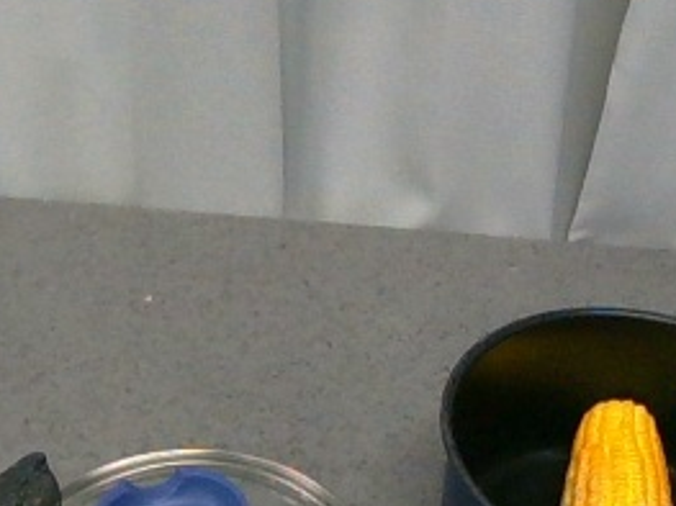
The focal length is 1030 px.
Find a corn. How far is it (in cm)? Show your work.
Position in the image: (620, 497)
Edges: (564, 494), (669, 494)
Span in the image = 669 - 564 = 105 px
Actual span ≈ 4.3 cm
Depth = focal length * actual span / span in the image = 1030 * 4.3 / 105 = 42.2 cm
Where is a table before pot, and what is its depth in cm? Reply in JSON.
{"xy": [88, 335], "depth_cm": 58.8}
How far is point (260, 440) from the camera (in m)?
0.519
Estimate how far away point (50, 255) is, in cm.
65.4
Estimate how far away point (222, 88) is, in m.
0.655
